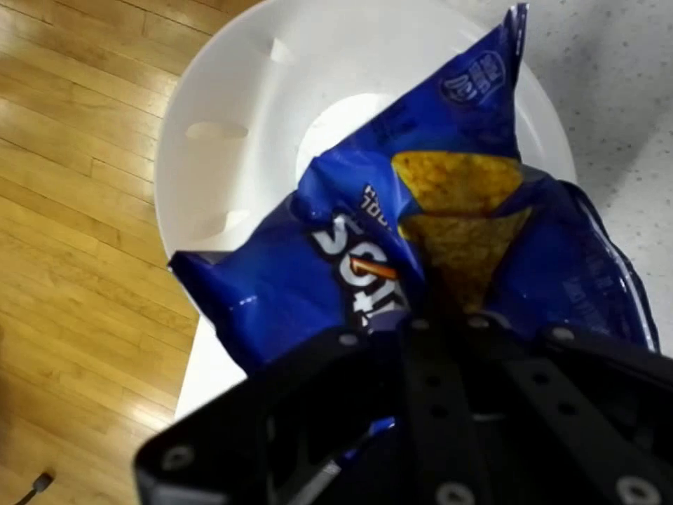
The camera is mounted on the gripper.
Now determine: the spot at pixel (574, 44) or the spot at pixel (518, 177), which is farther from the camera? -> The spot at pixel (574, 44)
Now determine: the spot at pixel (96, 111) or the spot at pixel (660, 110), which is farther from the camera? -> The spot at pixel (96, 111)
Now determine: the spot at pixel (592, 426) or the spot at pixel (390, 62), which is farther from the camera? -> The spot at pixel (390, 62)
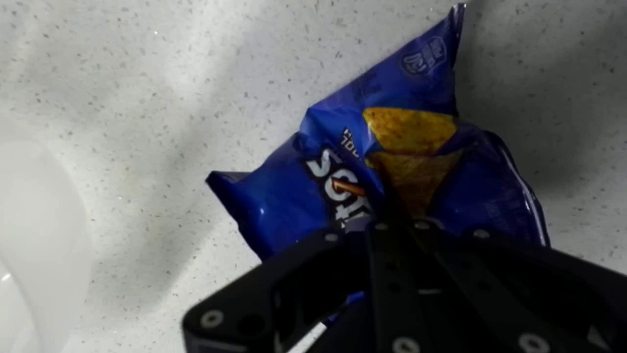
Now determine: the spot at pixel (489, 129) or the packet at (294, 195), which is farther from the camera? -> The spot at pixel (489, 129)
Now determine: the spot at pixel (161, 172) or the spot at pixel (599, 135), which is farther from the camera? -> The spot at pixel (161, 172)
Now determine: the spot at pixel (185, 49) or the spot at pixel (139, 290), which is farther from the camera? -> The spot at pixel (139, 290)
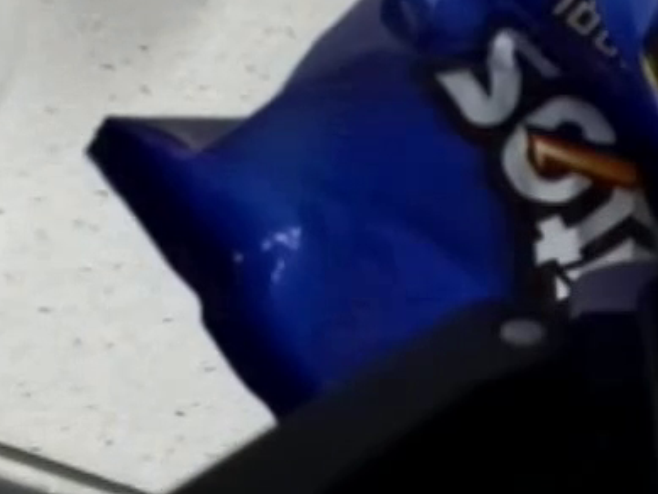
Now determine: the packet at (376, 224) or the spot at pixel (82, 224), which is farther from the camera? -> The spot at pixel (82, 224)
Now determine: the spot at pixel (452, 335) or the spot at pixel (31, 271), which is farther from the camera? -> The spot at pixel (31, 271)
Now determine: the spot at pixel (313, 281) or the spot at pixel (366, 433), which is farther from the camera? -> The spot at pixel (313, 281)
